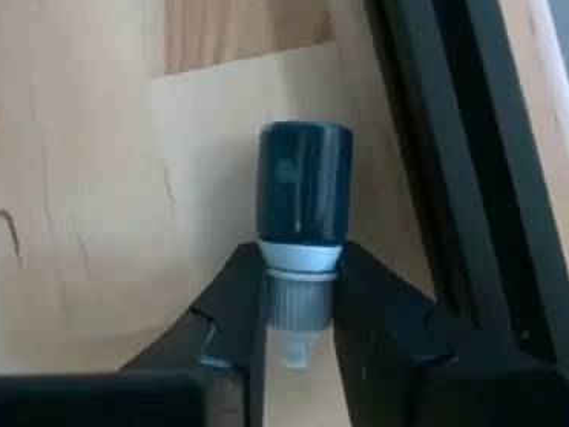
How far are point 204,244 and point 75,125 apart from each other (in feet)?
0.132

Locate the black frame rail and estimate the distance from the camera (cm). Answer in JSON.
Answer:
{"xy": [431, 143], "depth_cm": 10.3}

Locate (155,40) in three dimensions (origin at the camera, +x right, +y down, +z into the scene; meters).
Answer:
(-0.030, -0.040, 0.112)

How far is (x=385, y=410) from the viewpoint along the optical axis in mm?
76

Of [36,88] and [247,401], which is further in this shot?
[36,88]

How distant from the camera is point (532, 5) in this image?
0.388ft

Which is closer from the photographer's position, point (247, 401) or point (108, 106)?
point (247, 401)

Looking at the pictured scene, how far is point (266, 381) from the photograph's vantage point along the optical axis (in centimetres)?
11.4

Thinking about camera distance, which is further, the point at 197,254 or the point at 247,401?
the point at 197,254

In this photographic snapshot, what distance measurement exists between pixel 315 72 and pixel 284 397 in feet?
0.243

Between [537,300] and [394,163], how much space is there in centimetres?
4.0

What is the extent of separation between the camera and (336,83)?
115 millimetres

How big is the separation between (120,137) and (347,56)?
0.056m

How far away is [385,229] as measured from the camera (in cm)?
11.6

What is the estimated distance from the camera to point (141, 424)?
0.036 m

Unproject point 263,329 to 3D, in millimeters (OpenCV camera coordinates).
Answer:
(-3, 16, 71)

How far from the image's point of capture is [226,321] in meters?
0.072

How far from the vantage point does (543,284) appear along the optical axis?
0.325 feet
